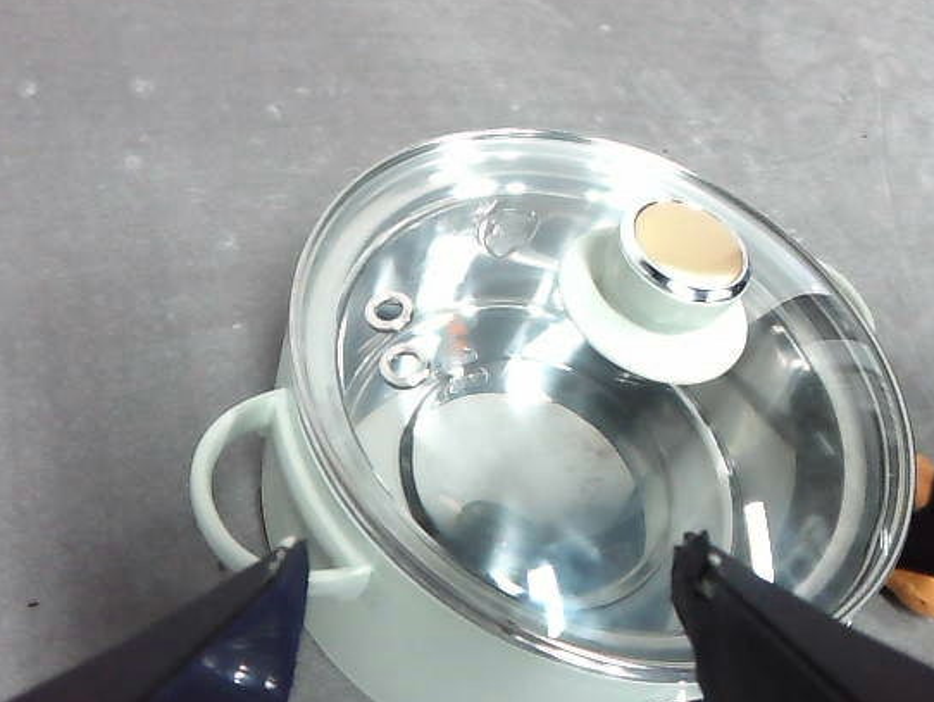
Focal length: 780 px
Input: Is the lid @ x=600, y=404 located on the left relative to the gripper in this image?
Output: nope
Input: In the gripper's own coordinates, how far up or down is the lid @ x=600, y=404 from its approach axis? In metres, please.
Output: down: 0.074
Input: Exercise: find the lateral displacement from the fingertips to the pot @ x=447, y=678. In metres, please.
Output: left: 0.016
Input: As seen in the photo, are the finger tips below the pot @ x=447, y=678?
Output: nope
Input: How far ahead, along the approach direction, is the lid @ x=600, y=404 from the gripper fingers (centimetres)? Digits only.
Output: 27.6
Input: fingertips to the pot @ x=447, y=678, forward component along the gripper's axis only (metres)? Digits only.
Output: 0.098
